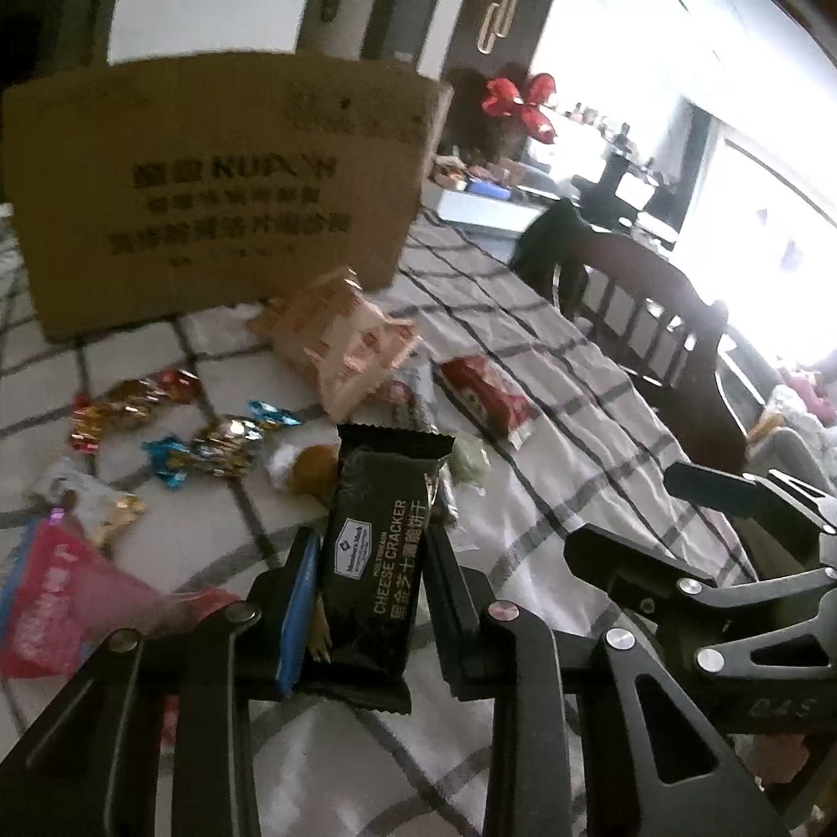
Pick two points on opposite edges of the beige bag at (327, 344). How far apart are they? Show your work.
Real size ≈ 4.9 cm
Opposite edges: (297, 372), (373, 303)
Size in the image = √((373 - 297)² + (372 - 303)²) = 103 px
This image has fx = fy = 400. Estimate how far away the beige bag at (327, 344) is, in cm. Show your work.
Distance = focal length · real size / size in the image = 400 · 4.9 / 103 = 19.0 cm
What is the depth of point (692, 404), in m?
0.488
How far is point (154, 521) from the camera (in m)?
0.131
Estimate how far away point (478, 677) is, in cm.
6.2
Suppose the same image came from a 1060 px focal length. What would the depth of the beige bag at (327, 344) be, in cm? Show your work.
Distance = focal length · real size / size in the image = 1060 · 4.9 / 103 = 50.4 cm
